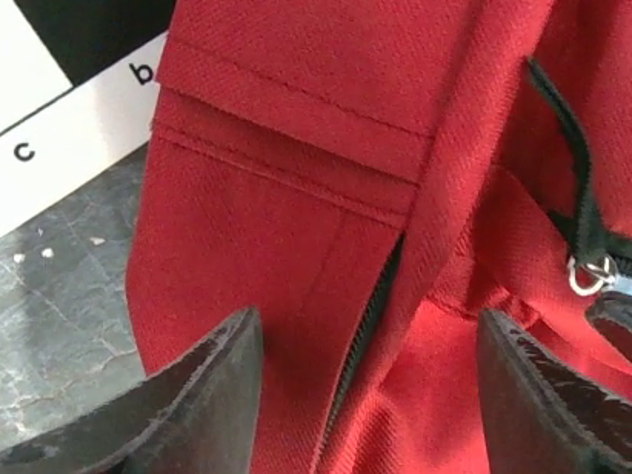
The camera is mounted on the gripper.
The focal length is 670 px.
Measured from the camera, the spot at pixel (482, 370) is 0.126 m away.
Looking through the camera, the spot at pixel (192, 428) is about 0.087 m away.
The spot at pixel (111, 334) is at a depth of 0.209 m.
